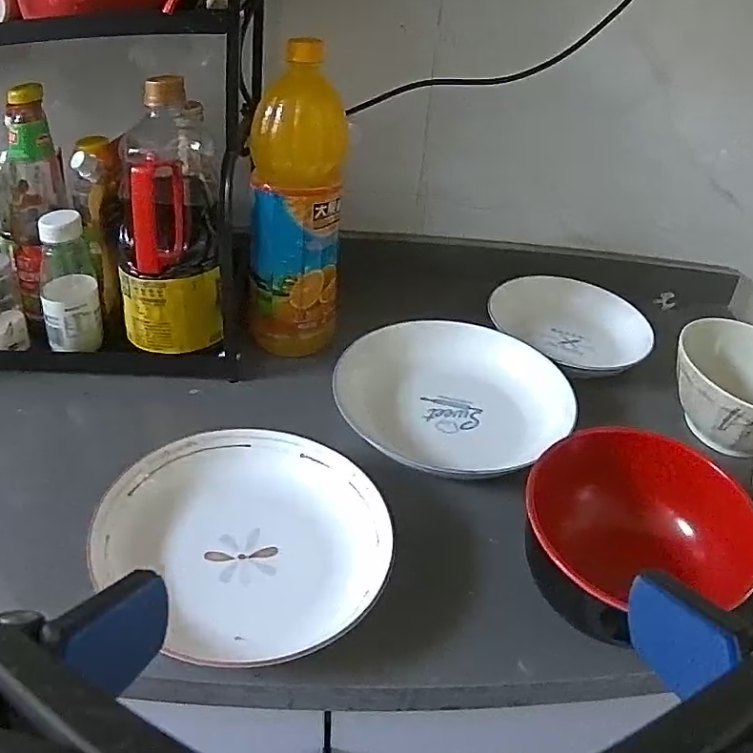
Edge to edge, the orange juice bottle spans 8 cm.
